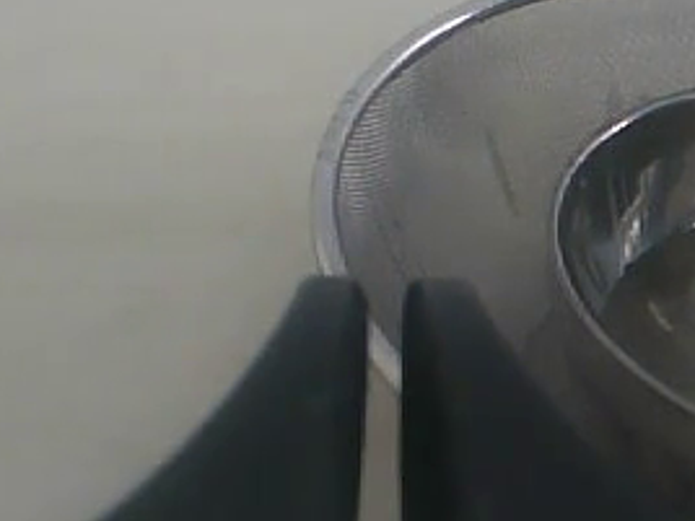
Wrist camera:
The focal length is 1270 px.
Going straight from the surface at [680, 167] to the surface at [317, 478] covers 0.283 meters.
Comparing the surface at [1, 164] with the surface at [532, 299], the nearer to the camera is the surface at [532, 299].
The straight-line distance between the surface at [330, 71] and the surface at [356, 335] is 0.403 meters.
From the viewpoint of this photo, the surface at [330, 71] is 0.500 meters away.
